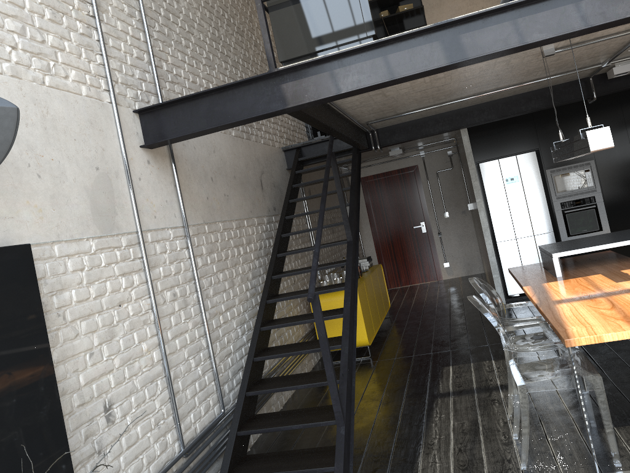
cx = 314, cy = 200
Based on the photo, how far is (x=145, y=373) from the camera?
9.93ft

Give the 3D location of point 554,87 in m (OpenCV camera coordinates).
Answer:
(2.60, -1.23, 5.91)

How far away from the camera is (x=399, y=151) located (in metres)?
9.05

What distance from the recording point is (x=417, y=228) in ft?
34.0

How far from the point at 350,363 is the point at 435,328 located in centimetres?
310

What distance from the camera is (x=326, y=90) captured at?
3236mm

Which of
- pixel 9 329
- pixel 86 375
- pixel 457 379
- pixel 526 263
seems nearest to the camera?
pixel 9 329

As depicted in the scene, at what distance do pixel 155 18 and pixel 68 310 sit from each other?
241 centimetres

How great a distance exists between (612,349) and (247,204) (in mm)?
3397

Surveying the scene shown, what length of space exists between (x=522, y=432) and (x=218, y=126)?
2462mm

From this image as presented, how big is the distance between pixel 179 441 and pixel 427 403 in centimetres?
200

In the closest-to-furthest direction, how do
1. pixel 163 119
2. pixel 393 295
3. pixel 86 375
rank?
pixel 86 375 < pixel 163 119 < pixel 393 295

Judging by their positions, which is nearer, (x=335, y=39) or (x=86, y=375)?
(x=86, y=375)

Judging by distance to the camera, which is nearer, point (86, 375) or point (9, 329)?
point (9, 329)

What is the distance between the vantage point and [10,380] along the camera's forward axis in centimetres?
205

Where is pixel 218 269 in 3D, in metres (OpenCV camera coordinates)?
(-0.75, 0.53, 4.19)

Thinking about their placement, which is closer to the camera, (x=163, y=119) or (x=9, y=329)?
(x=9, y=329)

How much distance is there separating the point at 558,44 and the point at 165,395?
11.9 feet

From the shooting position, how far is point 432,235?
33.7 feet

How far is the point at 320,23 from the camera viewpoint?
10.7 ft

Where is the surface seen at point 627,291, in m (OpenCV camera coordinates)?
(1.96, 0.56, 3.42)

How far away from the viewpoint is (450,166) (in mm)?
10169

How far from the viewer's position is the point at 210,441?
11.4 ft
